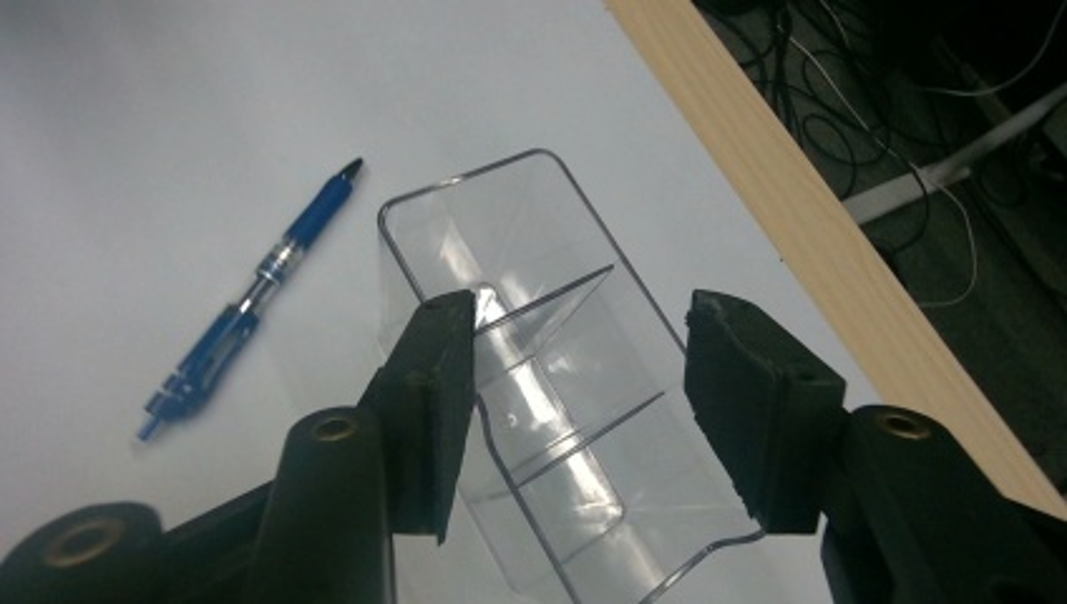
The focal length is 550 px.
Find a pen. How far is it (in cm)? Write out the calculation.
Position in the image: (182, 396)
Endpoints: (146, 439), (352, 184)
Size in the image = sqrt((352 - 146)^2 + (439 - 184)^2) = 328 px
Real size: about 13.1 cm
Distance = focal length * real size / size in the image = 550 * 13.1 / 328 = 22.0 cm
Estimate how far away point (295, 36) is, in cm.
28.8
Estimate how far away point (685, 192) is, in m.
0.316
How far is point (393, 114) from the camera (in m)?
0.285
